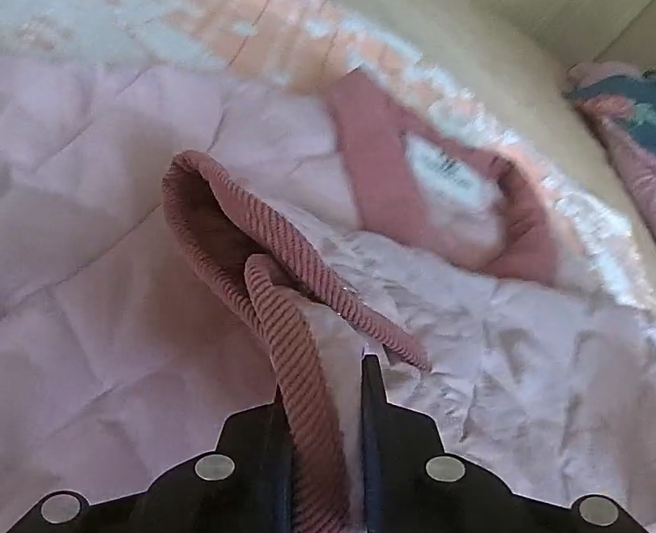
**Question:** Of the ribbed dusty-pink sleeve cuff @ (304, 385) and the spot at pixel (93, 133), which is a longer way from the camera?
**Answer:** The spot at pixel (93, 133).

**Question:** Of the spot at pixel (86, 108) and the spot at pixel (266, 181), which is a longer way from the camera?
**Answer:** The spot at pixel (266, 181).

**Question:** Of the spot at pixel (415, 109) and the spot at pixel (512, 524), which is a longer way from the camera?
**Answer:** The spot at pixel (415, 109).

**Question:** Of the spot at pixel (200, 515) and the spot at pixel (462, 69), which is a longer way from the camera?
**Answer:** The spot at pixel (462, 69).

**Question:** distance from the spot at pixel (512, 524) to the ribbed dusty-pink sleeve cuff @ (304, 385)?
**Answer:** 5.4 cm.

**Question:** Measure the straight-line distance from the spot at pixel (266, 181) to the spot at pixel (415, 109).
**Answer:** 28.2 cm.

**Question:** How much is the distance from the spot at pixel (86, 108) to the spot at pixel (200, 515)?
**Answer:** 20.8 cm.

